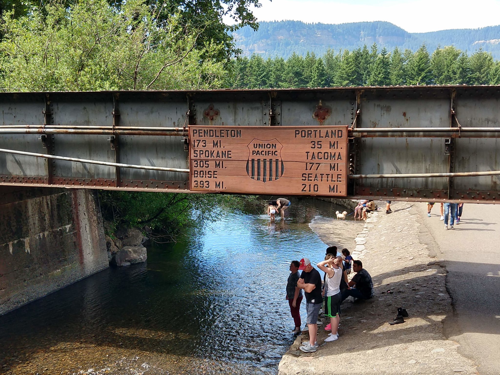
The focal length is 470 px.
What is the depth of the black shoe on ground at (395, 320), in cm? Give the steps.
Endpoints: (388, 322), (404, 319)
Physical span ~ 36.8 cm
Span in the image = sqrt((404 - 388)**2 + (322 - 319)**2) = 16 px
Depth = focal length * physical span / span in the image = 470 * 36.8 / 16 = 1081.0 cm
